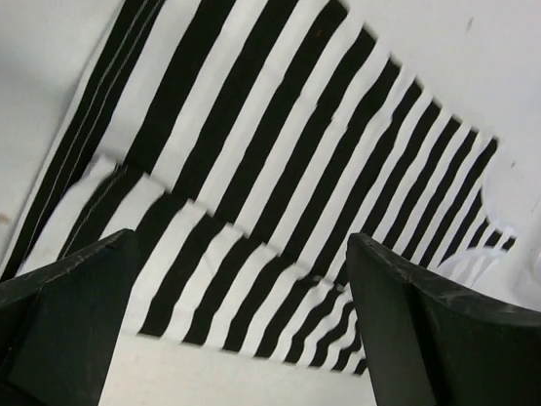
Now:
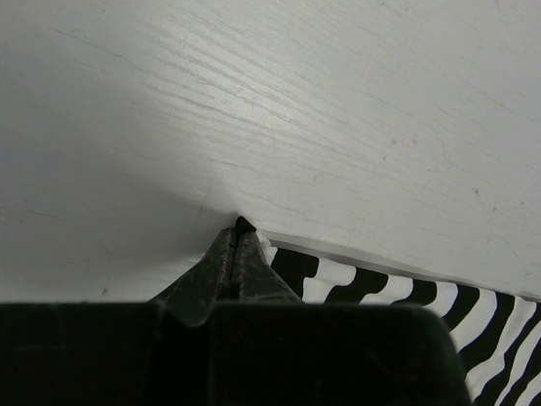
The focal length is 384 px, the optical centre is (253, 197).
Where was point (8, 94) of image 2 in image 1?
out of view
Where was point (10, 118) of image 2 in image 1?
out of view
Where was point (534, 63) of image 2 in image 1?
out of view
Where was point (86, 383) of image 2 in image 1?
on the gripper
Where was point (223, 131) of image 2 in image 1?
out of view
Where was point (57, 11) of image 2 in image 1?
out of view
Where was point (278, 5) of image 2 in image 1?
out of view
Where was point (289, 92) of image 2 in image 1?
out of view
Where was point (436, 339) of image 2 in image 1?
on the gripper
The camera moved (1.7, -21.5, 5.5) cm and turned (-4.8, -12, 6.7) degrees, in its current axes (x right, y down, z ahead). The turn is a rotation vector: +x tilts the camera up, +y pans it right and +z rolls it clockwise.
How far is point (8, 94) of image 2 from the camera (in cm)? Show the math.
In image 1: out of view, so can't triangulate
Estimated depth ≈ 11.0 cm
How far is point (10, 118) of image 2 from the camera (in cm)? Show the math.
In image 1: out of view, so can't triangulate
Estimated depth ≈ 11.2 cm
